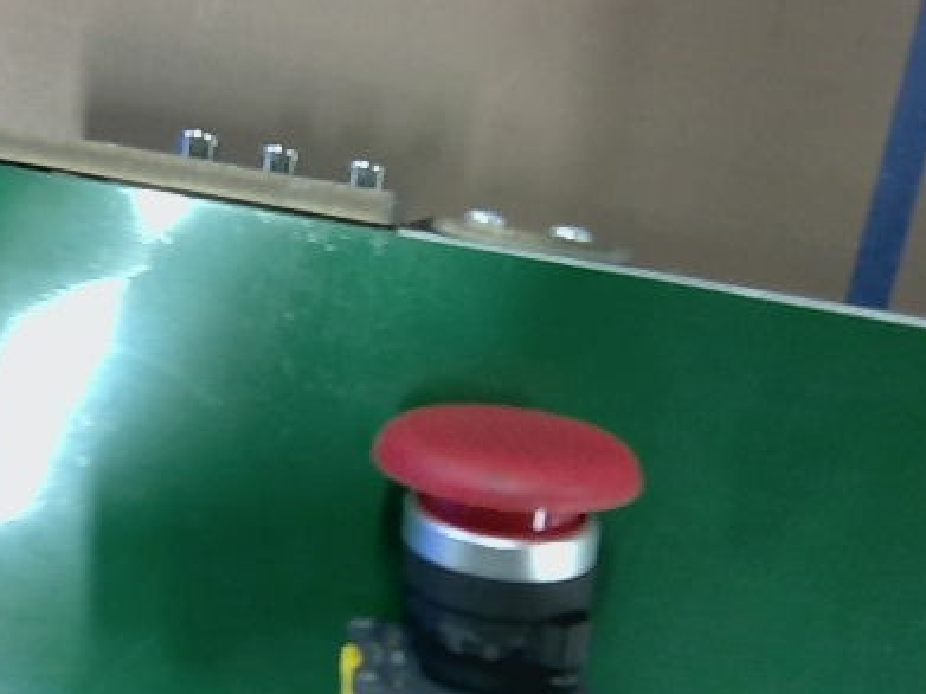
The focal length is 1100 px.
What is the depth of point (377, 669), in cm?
17.9
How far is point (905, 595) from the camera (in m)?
0.188
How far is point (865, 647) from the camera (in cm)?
18.9
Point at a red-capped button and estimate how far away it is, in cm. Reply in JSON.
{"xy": [510, 460], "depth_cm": 17.2}
